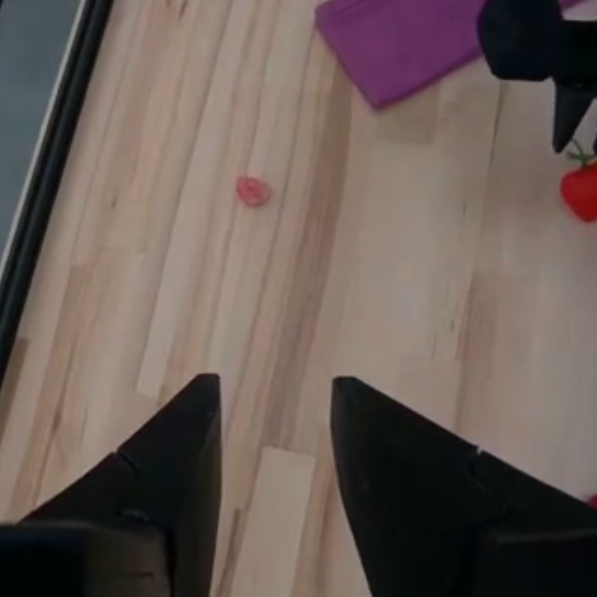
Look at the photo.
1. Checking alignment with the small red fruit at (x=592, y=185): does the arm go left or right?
right
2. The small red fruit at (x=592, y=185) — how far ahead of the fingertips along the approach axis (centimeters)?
about 33.6 cm
